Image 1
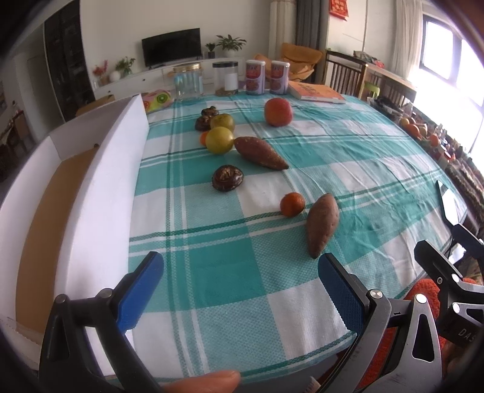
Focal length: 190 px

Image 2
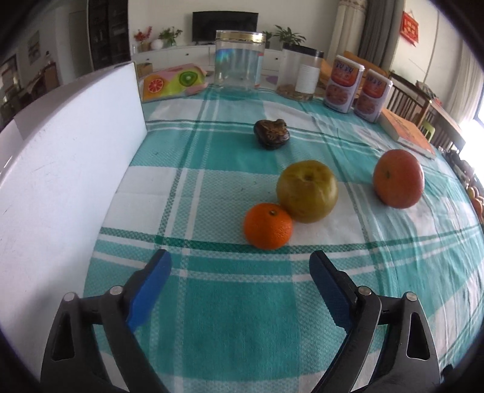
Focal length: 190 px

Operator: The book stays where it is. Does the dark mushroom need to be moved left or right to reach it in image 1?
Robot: right
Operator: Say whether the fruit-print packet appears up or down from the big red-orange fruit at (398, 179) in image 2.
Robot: up
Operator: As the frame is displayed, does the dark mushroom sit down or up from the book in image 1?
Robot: down
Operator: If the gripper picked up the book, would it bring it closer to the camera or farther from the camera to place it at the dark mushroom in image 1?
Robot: closer
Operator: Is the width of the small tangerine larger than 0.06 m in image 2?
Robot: nope
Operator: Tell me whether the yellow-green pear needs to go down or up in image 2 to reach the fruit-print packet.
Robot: up
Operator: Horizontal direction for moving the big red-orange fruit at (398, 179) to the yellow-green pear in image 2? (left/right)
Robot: left
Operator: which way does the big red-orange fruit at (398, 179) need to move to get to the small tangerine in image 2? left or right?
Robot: left
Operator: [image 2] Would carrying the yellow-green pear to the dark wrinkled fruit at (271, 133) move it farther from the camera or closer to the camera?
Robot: farther
